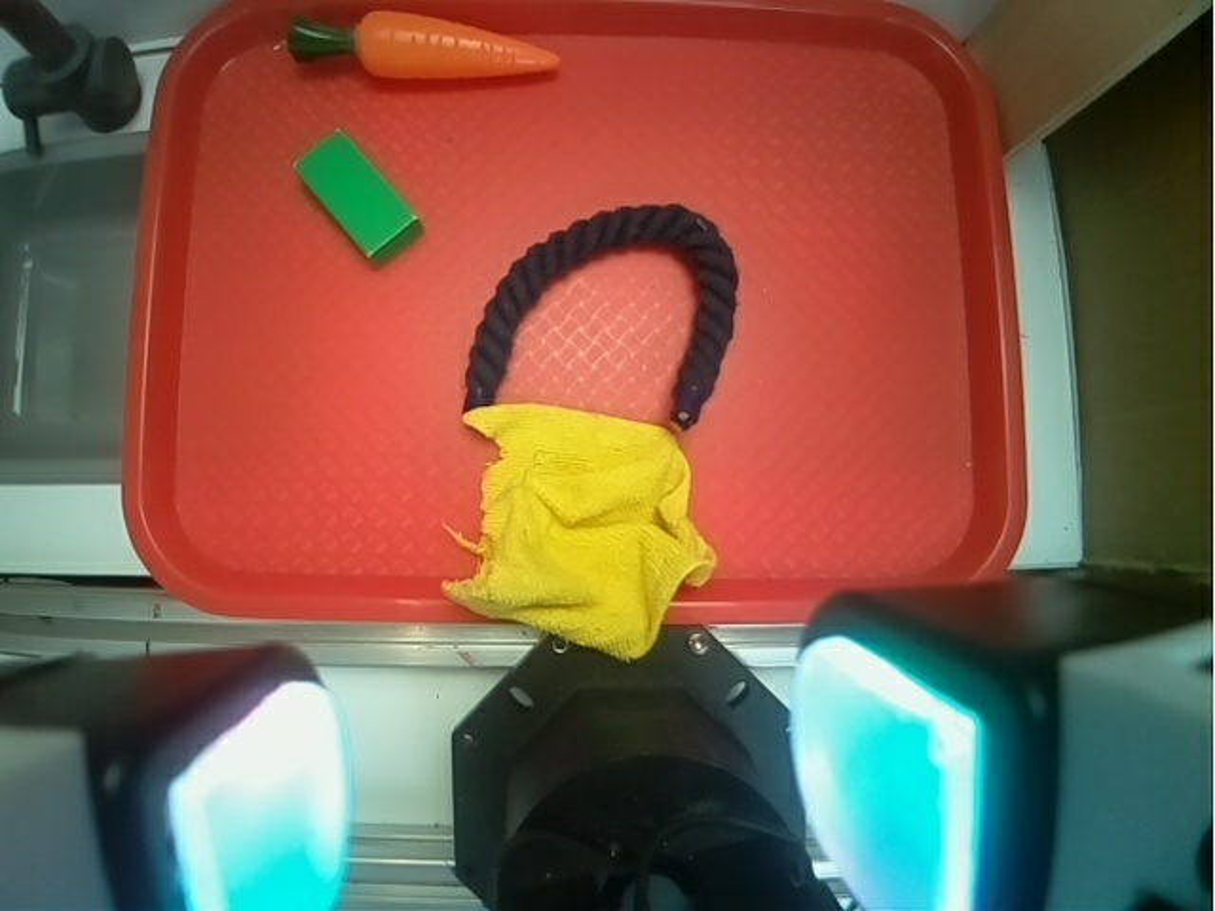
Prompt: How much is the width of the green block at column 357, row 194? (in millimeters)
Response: 30 millimeters

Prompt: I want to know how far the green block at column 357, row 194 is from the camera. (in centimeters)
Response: 27.6 centimeters

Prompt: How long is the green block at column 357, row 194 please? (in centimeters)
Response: 6.3 centimeters

